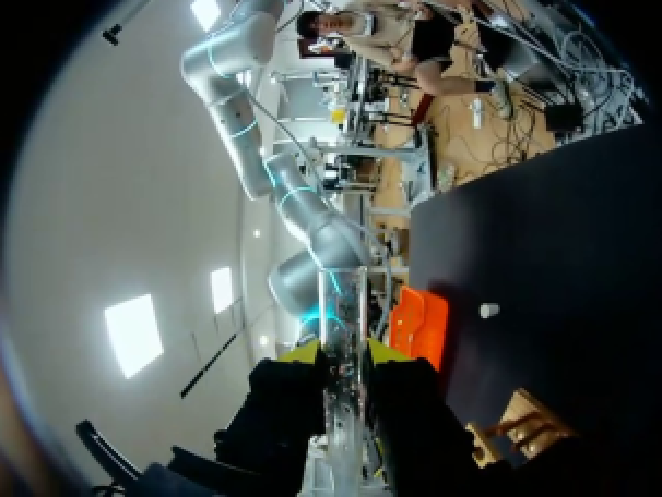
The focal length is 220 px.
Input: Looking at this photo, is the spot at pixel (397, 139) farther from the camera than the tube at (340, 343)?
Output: Yep.
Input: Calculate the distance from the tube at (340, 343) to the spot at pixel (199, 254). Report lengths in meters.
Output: 2.81 metres.
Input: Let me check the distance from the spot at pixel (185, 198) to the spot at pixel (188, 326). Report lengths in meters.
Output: 1.45 metres.
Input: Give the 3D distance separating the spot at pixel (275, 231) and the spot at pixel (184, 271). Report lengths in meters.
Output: 3.25 metres.
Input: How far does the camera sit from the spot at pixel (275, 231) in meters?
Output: 5.15 metres.
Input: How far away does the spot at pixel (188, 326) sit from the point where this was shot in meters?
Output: 1.99 metres.
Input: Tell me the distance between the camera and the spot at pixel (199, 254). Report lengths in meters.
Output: 2.31 metres.
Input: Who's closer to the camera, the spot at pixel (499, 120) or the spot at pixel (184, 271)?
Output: The spot at pixel (499, 120).
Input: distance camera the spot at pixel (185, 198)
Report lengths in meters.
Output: 1.95 metres.
